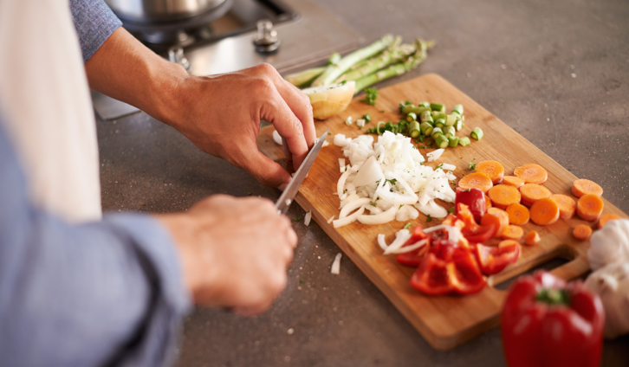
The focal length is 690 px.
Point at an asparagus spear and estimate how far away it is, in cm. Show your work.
Pixel: (352, 61)
Endpoints: (312, 85), (392, 36)
Apparent size = √((392 − 312)² + (85 − 36)²) = 94 px
Actual size ≈ 12.4 cm
Depth = focal length × actual size ÷ apparent size = 690 × 12.4 ÷ 94 = 91.0 cm
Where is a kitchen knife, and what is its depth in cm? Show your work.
Pixel: (299, 177)
Endpoints: (279, 211), (327, 129)
Apparent size = √((327 − 279)² + (211 − 129)²) = 95 px
Actual size ≈ 9.2 cm
Depth = focal length × actual size ÷ apparent size = 690 × 9.2 ÷ 95 = 66.8 cm
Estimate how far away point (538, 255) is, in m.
0.63
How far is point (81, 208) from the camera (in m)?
0.52
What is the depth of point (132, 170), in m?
0.76
